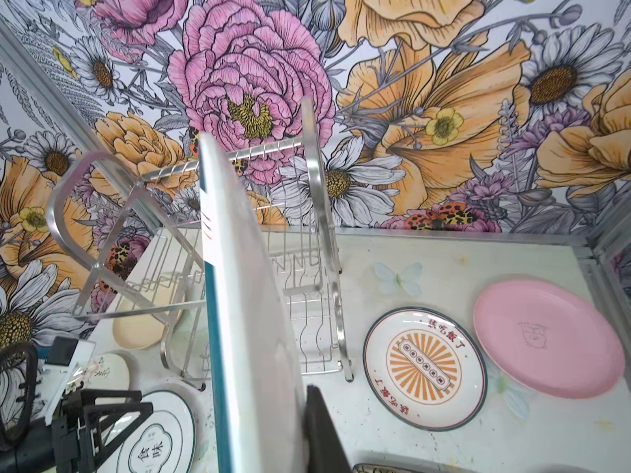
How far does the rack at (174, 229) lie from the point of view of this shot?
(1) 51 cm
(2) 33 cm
(1)
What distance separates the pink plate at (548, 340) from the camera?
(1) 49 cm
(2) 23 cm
(1)
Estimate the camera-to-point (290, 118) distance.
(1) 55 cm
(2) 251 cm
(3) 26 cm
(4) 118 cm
(1)
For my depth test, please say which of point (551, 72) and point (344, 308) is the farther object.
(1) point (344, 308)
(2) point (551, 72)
(1)
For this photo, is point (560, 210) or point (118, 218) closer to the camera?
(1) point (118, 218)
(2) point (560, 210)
(1)
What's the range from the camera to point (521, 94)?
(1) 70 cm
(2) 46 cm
(2)
